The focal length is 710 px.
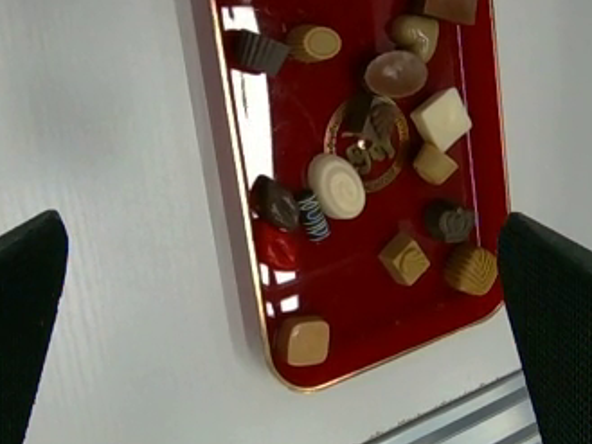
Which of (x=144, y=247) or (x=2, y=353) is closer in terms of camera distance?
(x=2, y=353)

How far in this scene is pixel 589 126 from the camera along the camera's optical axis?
1.530ft

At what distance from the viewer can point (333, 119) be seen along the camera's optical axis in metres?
0.372

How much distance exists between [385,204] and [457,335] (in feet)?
0.349

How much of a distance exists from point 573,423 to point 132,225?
25.4 centimetres

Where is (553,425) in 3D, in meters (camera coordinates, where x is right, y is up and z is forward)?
(0.044, -0.034, 0.123)

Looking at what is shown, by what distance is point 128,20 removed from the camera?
0.314m

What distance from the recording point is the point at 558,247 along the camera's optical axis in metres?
0.121

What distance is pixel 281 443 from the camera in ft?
1.318

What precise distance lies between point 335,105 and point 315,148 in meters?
0.025

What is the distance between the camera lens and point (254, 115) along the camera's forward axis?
0.350 meters

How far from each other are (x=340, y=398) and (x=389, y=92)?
17.6cm

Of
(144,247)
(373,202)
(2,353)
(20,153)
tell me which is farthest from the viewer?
(373,202)

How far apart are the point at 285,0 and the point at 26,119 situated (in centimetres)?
13.6

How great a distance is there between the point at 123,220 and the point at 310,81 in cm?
11.7

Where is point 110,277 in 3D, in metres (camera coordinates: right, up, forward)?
(-0.087, -0.026, 0.337)

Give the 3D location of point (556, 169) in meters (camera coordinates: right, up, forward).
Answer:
(0.171, 0.034, 0.461)

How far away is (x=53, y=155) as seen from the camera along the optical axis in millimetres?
313

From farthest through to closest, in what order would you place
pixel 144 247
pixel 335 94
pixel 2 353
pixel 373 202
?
pixel 373 202
pixel 335 94
pixel 144 247
pixel 2 353

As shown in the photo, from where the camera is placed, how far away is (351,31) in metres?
0.366

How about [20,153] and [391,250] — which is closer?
[20,153]

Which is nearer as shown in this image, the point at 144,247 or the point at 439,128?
the point at 144,247

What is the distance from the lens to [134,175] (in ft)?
1.088
